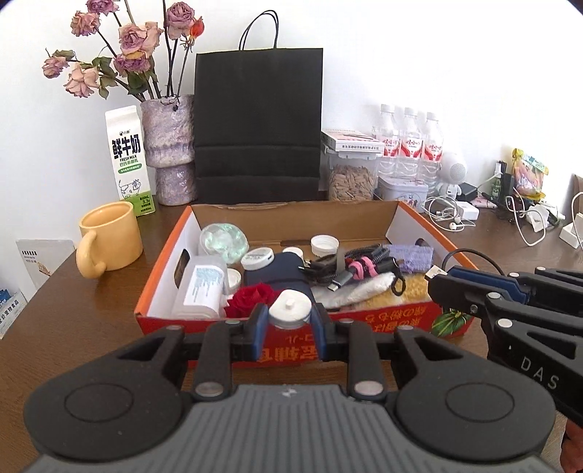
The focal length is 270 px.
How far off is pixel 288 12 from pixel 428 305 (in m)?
0.643

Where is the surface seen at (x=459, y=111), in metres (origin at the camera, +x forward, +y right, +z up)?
(0.560, 0.452, 0.352)

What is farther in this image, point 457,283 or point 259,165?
point 259,165

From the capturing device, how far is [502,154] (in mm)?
608

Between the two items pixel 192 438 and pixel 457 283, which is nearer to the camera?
pixel 192 438

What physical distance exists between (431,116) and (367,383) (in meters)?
0.678

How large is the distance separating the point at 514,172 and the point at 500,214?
166mm

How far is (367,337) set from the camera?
0.289ft

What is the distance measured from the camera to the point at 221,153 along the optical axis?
0.517m

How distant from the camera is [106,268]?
343 millimetres

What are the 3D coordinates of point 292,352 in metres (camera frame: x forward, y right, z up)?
(0.217, 0.002, -0.093)

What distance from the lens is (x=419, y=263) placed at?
0.257 metres

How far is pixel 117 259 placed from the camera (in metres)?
0.347

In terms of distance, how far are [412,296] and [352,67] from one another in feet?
1.776

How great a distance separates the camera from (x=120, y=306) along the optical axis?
0.944 feet

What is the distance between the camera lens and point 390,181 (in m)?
0.550

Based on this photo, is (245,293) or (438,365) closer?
(438,365)

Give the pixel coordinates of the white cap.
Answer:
[290,310]
